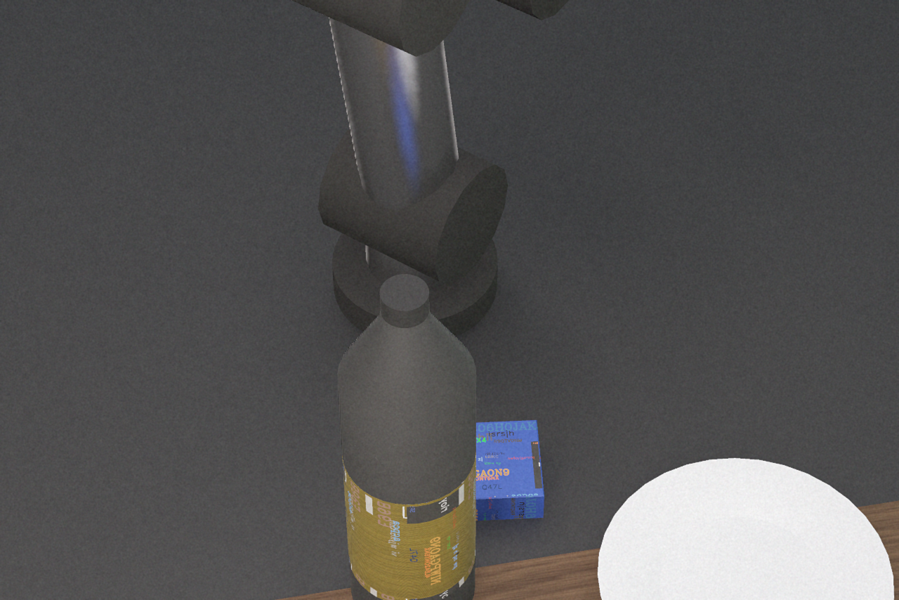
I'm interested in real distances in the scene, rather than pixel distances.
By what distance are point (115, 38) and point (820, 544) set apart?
78.1cm

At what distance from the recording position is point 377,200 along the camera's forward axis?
1685 mm

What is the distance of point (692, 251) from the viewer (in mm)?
1830

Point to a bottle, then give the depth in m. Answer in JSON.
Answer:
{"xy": [409, 452], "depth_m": 1.432}

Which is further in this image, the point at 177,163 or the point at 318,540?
the point at 177,163

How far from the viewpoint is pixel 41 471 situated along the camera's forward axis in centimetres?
168.7

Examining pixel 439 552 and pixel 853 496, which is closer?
pixel 439 552

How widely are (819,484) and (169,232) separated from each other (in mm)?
562

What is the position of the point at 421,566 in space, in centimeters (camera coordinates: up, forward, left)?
(-17.8, 152.6, 1.9)

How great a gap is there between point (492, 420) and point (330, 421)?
4.79 inches

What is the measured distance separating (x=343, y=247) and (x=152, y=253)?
0.162 metres

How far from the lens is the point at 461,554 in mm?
1542

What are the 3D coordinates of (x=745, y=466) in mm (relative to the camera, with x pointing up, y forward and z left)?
(-121, 1668, -216)

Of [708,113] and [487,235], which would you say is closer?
[487,235]

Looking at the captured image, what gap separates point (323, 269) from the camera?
1820 millimetres

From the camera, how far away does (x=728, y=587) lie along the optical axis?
1610 millimetres

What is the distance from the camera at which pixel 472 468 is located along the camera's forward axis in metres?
1.492

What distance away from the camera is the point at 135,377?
1746 mm
